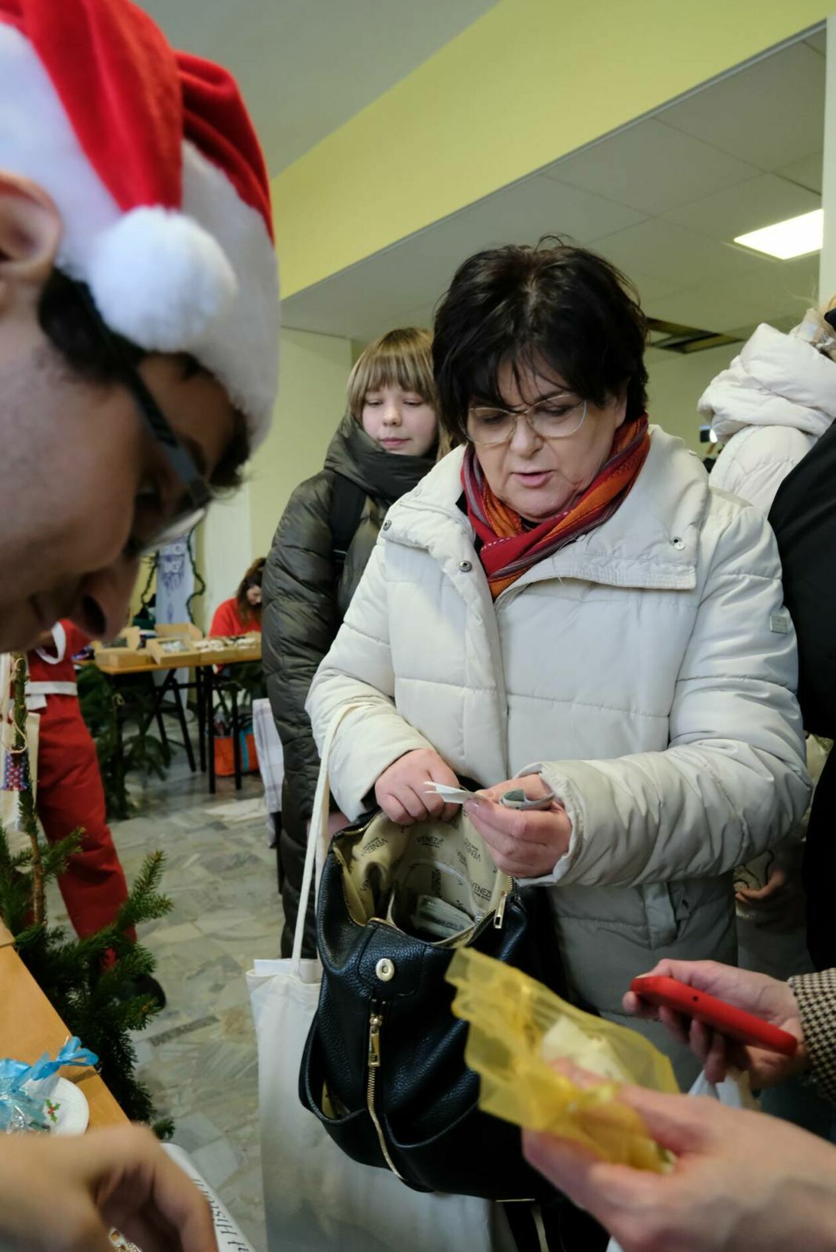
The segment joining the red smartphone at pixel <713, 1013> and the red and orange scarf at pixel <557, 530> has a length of 54.2 cm.
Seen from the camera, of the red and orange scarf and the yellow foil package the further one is the red and orange scarf.
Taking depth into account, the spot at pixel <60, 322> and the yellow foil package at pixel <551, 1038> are 50.7 cm apart.
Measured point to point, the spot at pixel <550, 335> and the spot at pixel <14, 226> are 68.3 cm apart.
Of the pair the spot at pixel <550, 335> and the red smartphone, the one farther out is the spot at pixel <550, 335>.
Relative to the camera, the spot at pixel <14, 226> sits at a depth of 49.5 cm.
